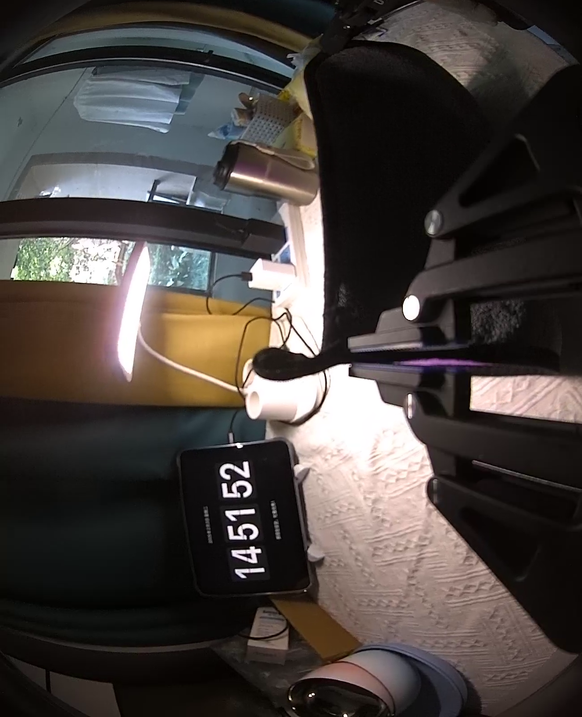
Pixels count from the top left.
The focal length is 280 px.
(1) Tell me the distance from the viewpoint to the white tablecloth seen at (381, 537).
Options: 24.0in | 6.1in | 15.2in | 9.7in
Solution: 9.7in
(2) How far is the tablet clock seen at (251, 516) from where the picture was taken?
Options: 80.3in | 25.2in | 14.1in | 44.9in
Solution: 14.1in
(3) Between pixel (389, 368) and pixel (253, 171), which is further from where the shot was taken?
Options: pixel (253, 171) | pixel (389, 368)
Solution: pixel (253, 171)
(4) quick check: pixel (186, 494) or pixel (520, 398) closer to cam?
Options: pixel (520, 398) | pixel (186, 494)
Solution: pixel (520, 398)
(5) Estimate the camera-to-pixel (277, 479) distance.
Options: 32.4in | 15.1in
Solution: 15.1in
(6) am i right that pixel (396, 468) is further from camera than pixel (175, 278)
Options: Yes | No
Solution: No
